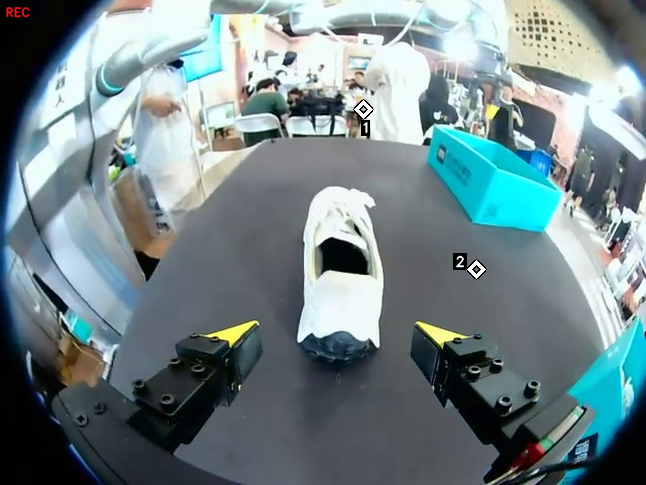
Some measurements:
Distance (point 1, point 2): 247.0 centimeters
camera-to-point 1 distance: 212.1 centimeters
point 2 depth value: 31.0 centimeters
